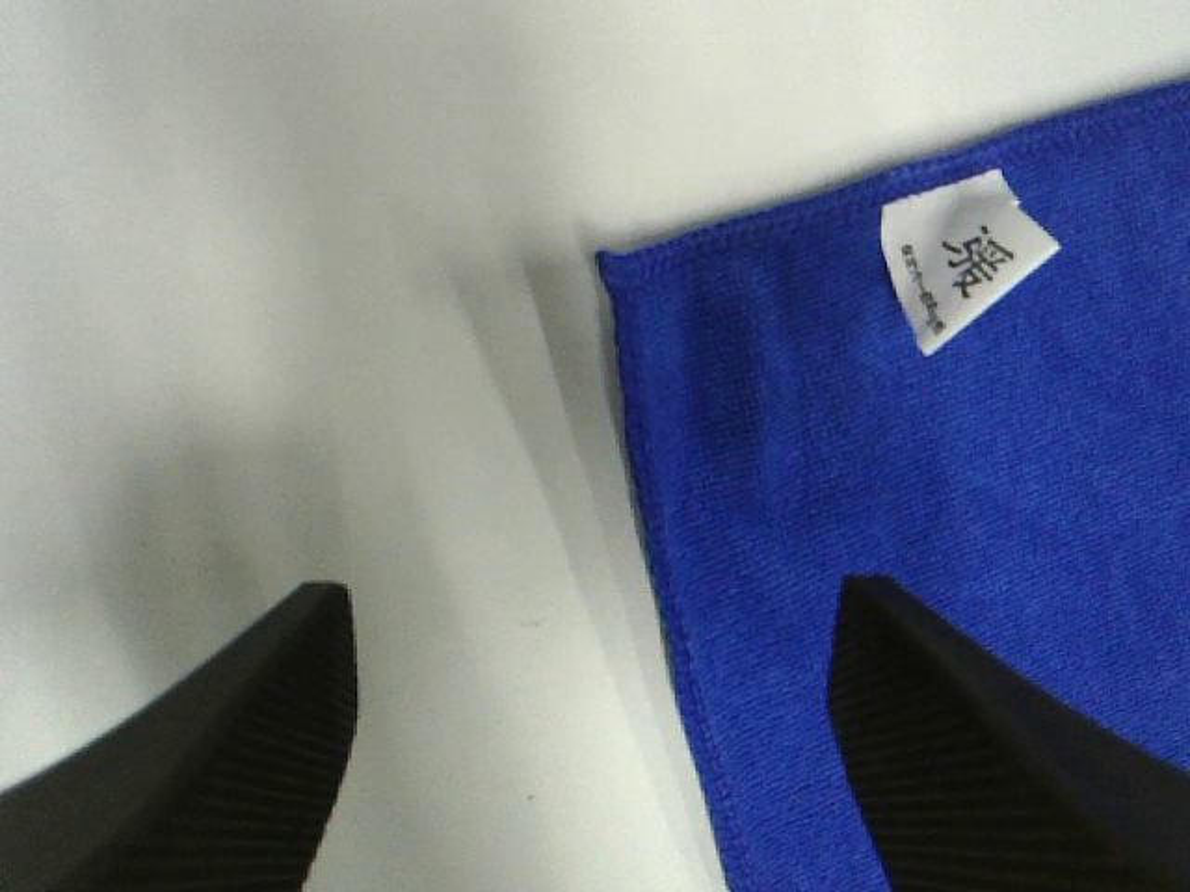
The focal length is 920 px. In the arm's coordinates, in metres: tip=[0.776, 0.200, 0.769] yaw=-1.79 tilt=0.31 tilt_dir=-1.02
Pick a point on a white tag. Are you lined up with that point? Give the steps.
White tag: at (967, 255)
Where the gripper would land: (535, 552)
Gap right in the picture: about 0.073 m
Gap up in the picture: about 0.052 m
Picture right, in the arm's axes = (cos(yaw), sin(yaw)) = (cos(-1.79), sin(-1.79)) = (-0.217, -0.976)
Picture up, in the arm's axes = (-sin(yaw), cos(yaw)) = (0.976, -0.217)
Move = gap right * picture right + gap up * picture up = 0.073 * (-0.217, -0.976) + 0.052 * (0.976, -0.217) = (0.035, -0.083) m
New position = tip + move = (0.776, 0.200) + (0.035, -0.083) = (0.811, 0.117) m
Distance to move = sqrt(0.035^2 + (-0.083)^2) = 0.090 m
Lined up (within 0.02 m)? 0.090 >= 0.02, so no
